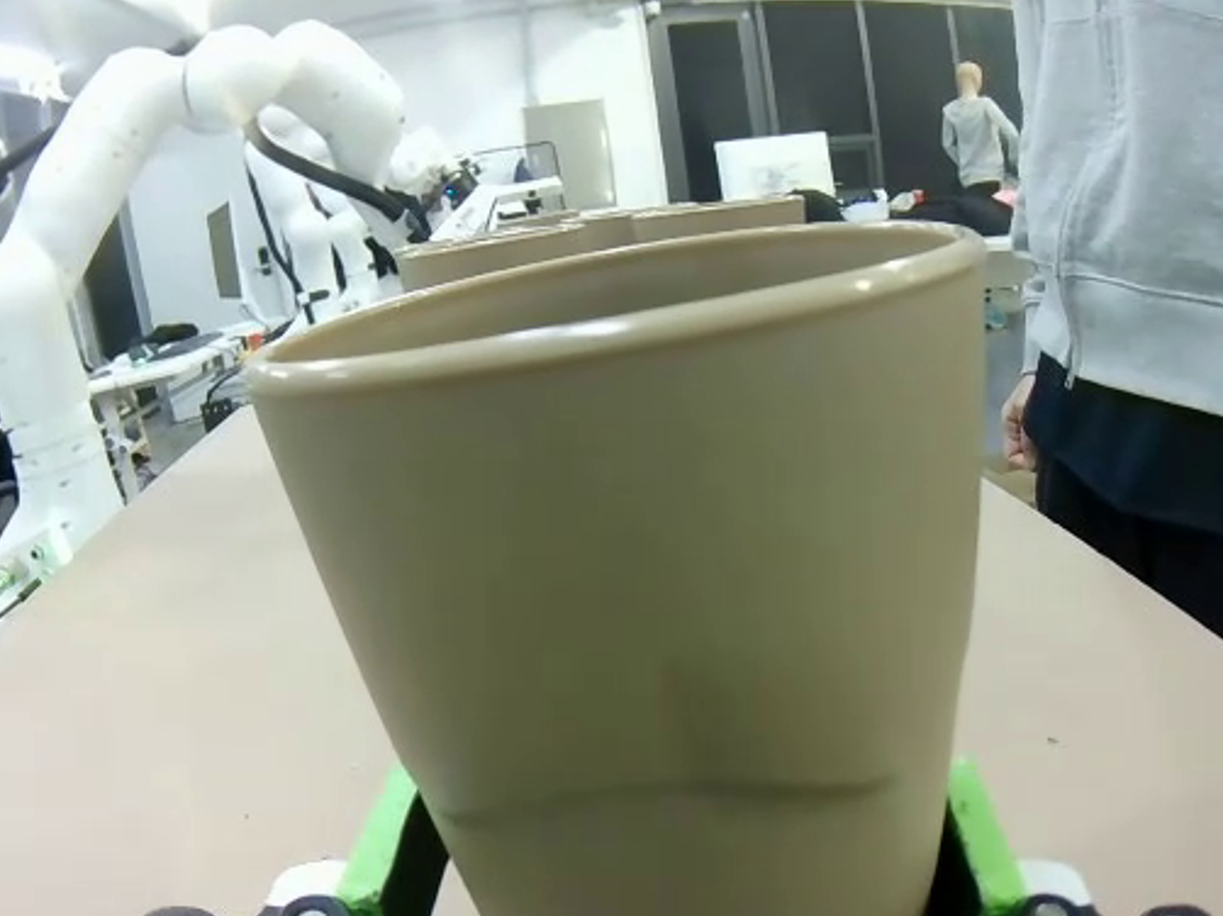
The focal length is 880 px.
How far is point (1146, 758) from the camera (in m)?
0.229
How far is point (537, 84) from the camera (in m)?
5.216
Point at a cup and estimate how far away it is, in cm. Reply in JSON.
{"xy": [637, 503], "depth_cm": 6.1}
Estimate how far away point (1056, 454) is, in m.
0.639
